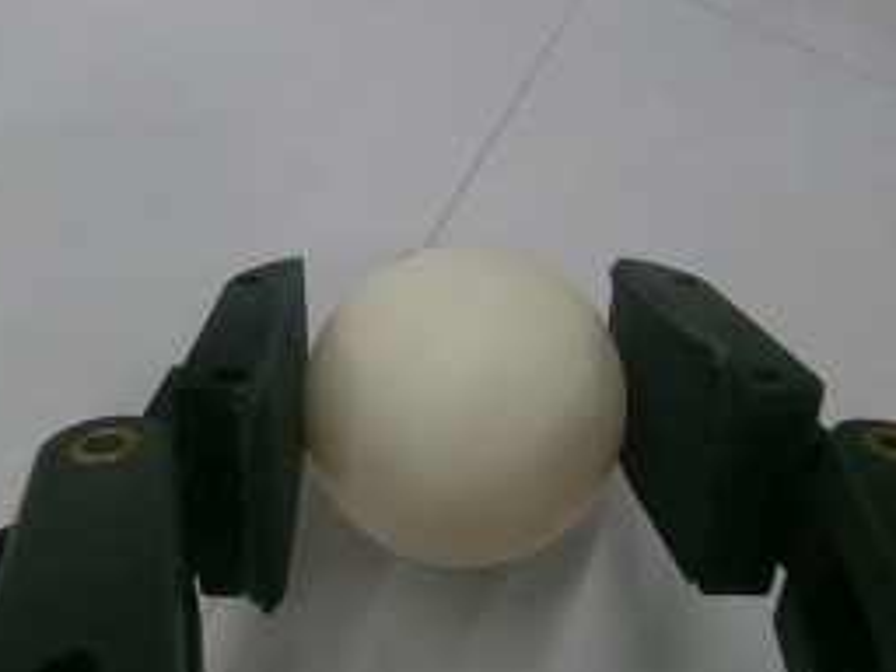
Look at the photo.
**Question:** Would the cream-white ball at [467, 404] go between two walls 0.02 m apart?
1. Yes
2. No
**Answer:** 2

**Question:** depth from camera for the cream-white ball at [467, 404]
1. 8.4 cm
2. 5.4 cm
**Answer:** 1

